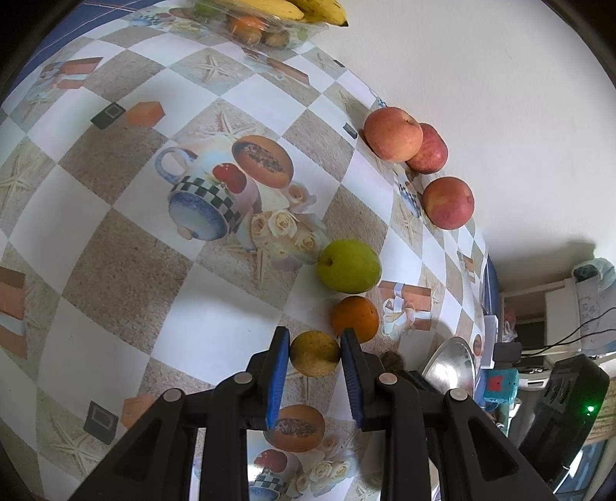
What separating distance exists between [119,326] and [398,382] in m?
0.138

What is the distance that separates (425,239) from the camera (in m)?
0.274

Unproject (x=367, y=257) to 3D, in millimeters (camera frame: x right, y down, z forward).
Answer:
(38, -9, 160)

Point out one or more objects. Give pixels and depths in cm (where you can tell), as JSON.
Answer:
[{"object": "checkered tablecloth", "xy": [215, 335], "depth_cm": 12.8}, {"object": "white wall", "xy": [481, 96]}, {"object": "green fruit", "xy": [349, 266], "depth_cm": 15.3}, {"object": "metal bowl", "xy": [450, 365], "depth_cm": 27.6}, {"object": "yellow-brown fruit", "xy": [313, 353], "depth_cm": 11.0}]

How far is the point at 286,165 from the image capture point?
0.174 metres

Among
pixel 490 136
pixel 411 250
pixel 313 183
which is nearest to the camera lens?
pixel 313 183

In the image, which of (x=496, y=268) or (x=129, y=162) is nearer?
(x=129, y=162)

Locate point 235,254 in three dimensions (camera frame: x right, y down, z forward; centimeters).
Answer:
(-4.9, -1.1, 14.4)

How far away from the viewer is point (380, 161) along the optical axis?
260 millimetres

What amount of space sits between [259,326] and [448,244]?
0.322 metres

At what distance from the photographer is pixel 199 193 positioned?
135 millimetres

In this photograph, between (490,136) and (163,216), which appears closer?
(163,216)

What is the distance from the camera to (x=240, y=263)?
5.73 inches

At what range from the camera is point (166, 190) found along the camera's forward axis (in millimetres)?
122

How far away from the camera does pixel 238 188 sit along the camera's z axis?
15.1 centimetres

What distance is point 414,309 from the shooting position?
240 mm

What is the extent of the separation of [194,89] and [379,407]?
0.237 metres

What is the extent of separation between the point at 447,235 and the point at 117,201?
1.374 feet
